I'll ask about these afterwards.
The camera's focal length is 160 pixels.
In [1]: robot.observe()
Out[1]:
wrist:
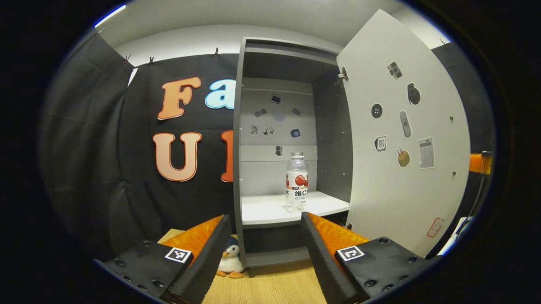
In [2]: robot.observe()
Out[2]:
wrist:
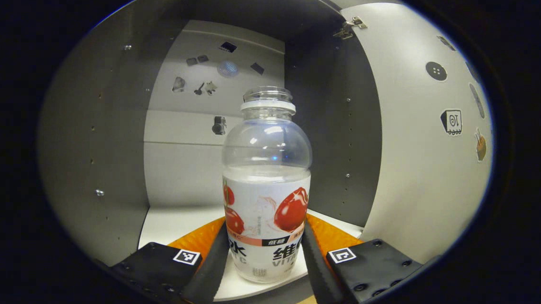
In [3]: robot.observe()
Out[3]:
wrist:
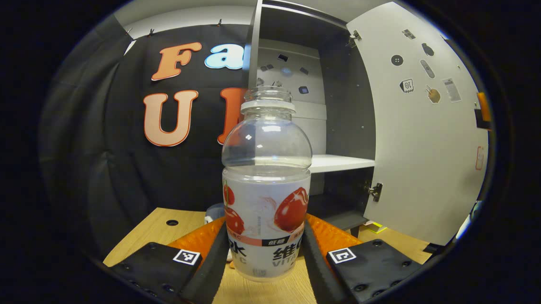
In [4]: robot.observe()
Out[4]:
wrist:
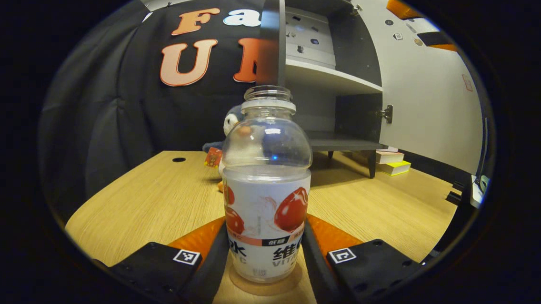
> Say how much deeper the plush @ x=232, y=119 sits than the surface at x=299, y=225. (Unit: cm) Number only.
22.6
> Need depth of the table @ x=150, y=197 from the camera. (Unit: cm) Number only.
26.4
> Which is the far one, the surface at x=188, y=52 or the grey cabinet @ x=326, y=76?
surface at x=188, y=52
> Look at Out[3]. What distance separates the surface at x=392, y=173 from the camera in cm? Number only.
29.4
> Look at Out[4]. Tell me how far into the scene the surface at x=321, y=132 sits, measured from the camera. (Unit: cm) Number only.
56.7
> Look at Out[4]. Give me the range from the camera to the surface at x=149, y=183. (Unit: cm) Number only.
31.9
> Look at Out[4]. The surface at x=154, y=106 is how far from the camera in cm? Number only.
59.0
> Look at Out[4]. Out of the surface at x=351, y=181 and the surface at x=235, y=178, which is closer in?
surface at x=235, y=178
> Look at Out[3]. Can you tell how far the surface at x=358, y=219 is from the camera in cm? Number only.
35.3
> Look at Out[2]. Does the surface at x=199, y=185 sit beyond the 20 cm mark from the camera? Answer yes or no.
yes
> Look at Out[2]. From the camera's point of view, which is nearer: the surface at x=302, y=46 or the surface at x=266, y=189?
surface at x=266, y=189
